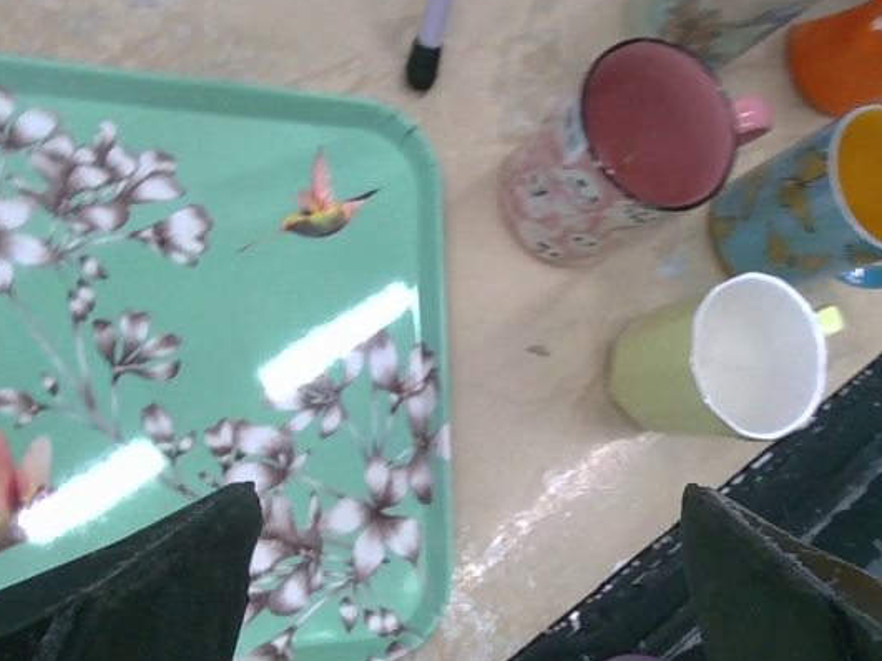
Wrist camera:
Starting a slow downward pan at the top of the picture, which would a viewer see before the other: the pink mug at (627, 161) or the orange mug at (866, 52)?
the orange mug
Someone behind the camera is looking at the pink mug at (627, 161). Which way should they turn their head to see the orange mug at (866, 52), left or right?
right
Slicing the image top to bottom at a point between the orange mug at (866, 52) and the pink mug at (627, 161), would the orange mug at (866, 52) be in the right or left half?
right
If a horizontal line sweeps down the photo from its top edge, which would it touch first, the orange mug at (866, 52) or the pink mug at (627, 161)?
the orange mug
